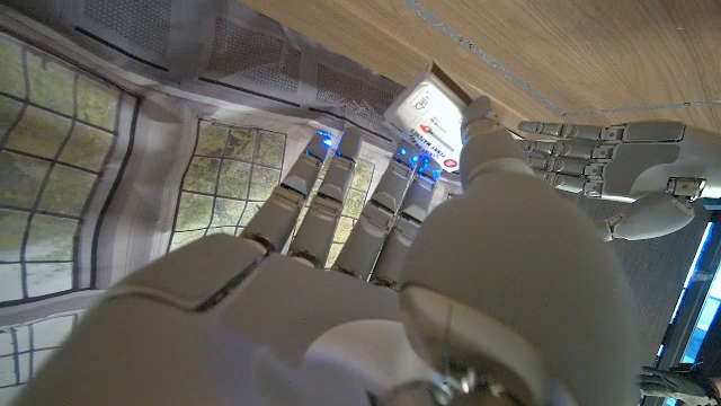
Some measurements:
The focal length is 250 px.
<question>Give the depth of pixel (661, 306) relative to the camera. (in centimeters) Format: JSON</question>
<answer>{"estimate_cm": 146.5}</answer>
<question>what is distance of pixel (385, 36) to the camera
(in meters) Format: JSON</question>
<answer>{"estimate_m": 0.478}</answer>
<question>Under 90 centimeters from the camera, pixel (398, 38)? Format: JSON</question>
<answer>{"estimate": true}</answer>
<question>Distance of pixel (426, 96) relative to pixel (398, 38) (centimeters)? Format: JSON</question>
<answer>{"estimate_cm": 43.4}</answer>
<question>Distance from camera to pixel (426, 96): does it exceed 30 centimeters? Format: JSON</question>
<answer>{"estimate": false}</answer>
